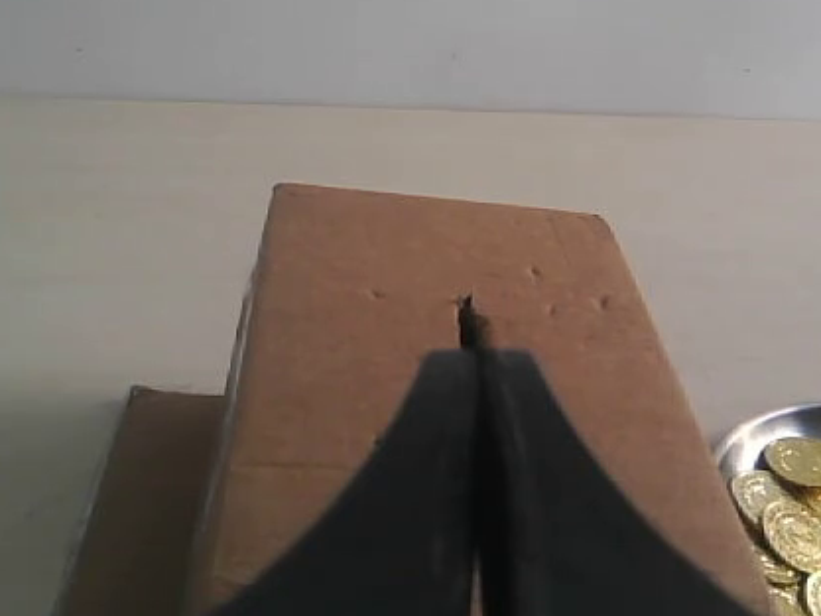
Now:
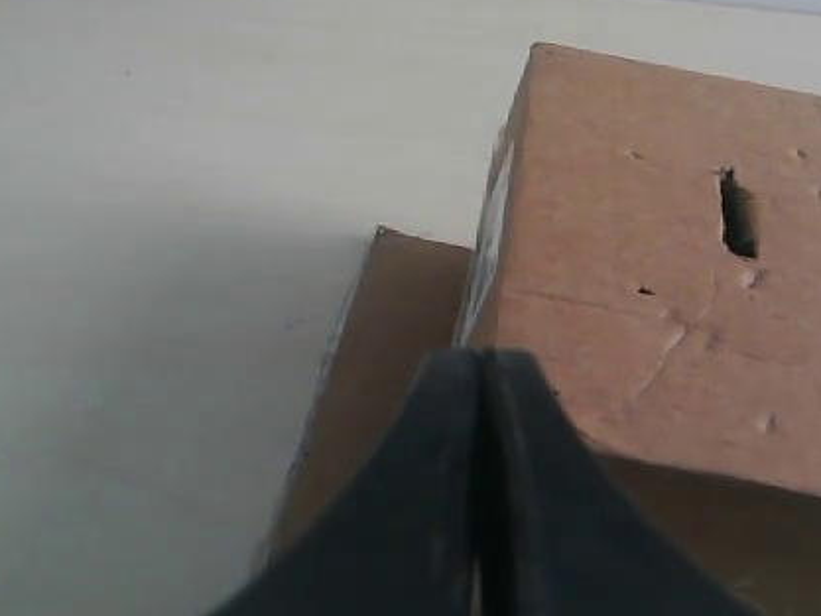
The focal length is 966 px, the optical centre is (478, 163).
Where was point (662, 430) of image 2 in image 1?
hidden
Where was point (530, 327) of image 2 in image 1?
[259, 503]
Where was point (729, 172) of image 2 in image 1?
[467, 299]
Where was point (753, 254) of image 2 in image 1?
hidden
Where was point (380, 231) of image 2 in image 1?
[135, 392]
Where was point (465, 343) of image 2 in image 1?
[206, 520]
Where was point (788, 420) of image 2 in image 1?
hidden
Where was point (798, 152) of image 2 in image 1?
[532, 271]
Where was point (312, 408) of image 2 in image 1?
[56, 607]
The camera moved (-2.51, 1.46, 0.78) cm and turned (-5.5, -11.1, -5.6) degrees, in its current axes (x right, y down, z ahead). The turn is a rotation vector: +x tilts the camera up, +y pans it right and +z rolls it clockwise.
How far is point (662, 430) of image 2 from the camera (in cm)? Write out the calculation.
Match in image 1: hidden, so can't triangulate
Depth by eye: about 21.6 cm
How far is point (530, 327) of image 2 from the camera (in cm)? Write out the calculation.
Match in image 1: (259, 503)
Lens distortion: small
Corrected for the turn = (259, 503) rotated by (5.5, 11.1, 5.6) degrees = (427, 382)
Parallax in x = 427 - 530 = -103 px
Pixels from centre = 427 - 478 = -51 px
Depth = (focal length * move right - pixels from centre * move ahead) / parallax = (966 * (-2.51) - (-51) * 0.78) / (-103) = (-2424.66 - (-39.78)) / (-103) = -2384.88 / (-103) = 23.2 cm
